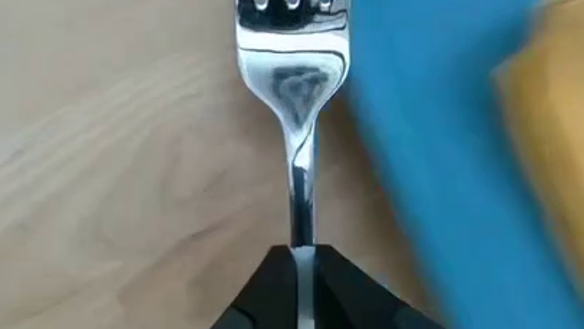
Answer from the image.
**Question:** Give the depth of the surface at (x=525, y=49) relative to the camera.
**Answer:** Somewhere near 14.0cm.

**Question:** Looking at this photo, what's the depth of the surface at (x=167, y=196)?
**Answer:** 12.8cm, roughly.

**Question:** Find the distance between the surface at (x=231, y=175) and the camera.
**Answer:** I'd say 13.1cm.

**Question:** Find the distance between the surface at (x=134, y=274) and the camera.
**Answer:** Close to 12.5cm.

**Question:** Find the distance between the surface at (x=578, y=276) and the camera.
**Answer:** It's roughly 14.5cm from the lens.

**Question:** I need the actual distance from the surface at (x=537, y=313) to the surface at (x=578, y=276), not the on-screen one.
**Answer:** roughly 1.7cm

